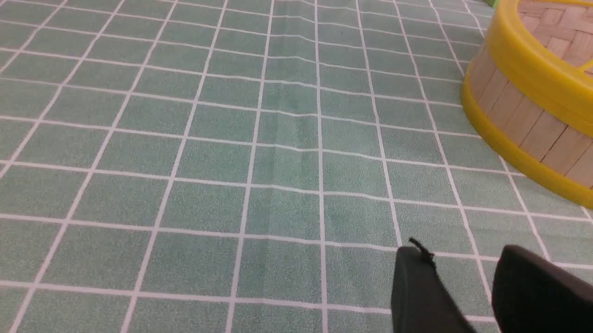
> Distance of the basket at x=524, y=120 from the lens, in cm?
33.0 cm
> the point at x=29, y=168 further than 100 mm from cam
Yes
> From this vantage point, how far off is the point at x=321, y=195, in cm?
30.3 cm
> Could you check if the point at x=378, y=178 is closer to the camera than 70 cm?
Yes
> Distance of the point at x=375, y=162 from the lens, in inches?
13.4 in
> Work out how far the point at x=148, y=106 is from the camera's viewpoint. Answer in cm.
34.1 cm
